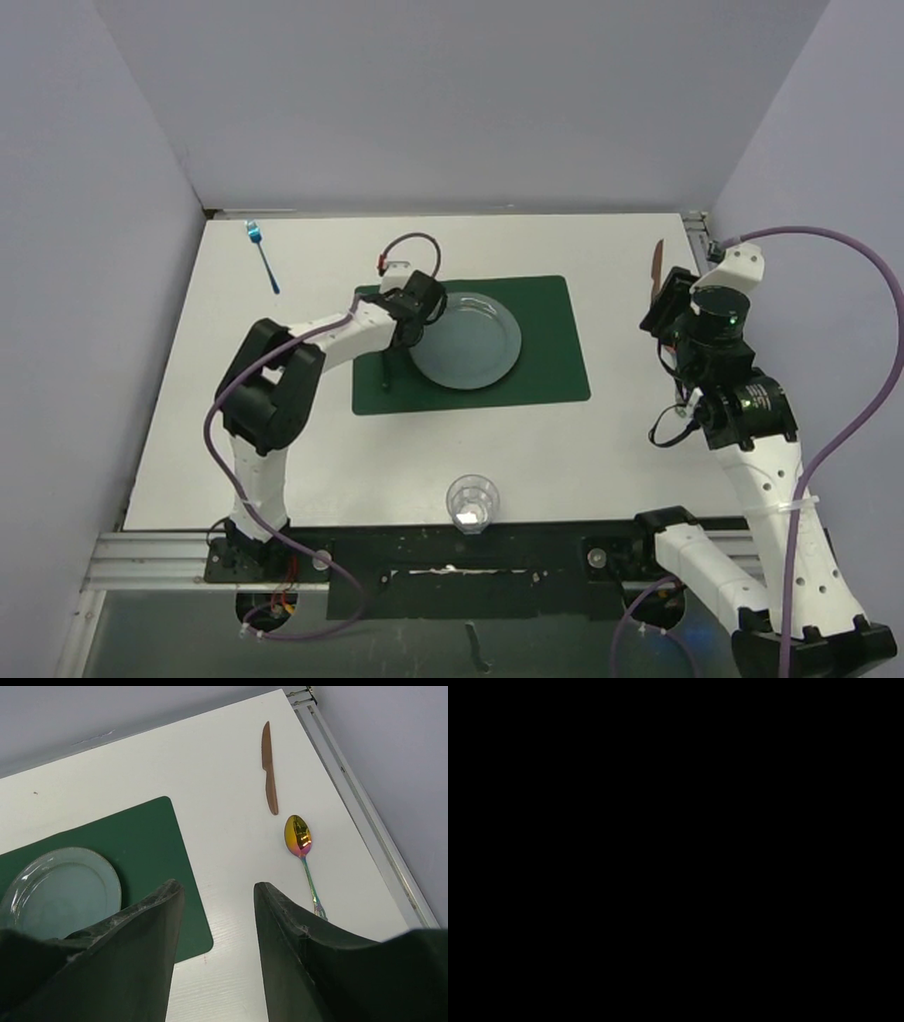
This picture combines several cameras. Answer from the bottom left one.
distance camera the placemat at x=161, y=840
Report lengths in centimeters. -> Roughly 49.7 cm.
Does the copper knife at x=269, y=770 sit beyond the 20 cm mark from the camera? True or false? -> true
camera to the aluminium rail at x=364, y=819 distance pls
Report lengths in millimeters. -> Estimated at 485 mm.
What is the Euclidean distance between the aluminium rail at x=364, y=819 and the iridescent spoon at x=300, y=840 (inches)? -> Best guess: 5.6 in.
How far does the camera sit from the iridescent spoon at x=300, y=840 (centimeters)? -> 43.9 cm or so.
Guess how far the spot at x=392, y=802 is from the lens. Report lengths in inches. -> It's 18.2 in away.
